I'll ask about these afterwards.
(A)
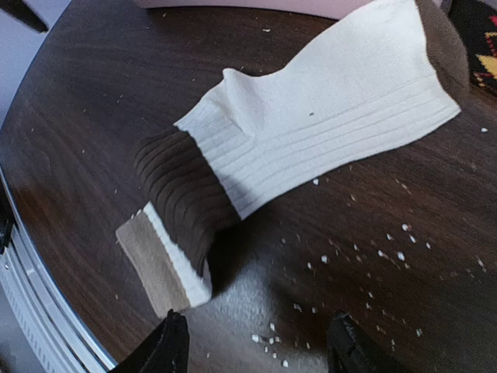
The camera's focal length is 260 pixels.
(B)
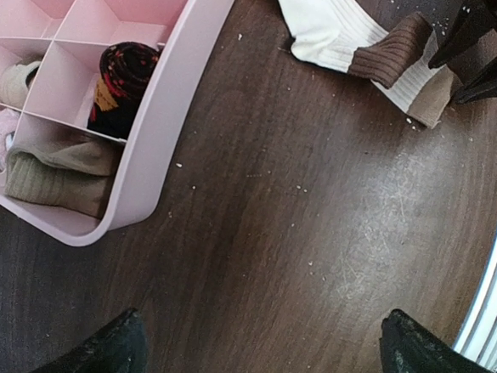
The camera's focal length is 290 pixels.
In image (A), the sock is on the right.
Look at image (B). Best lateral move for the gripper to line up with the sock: right.
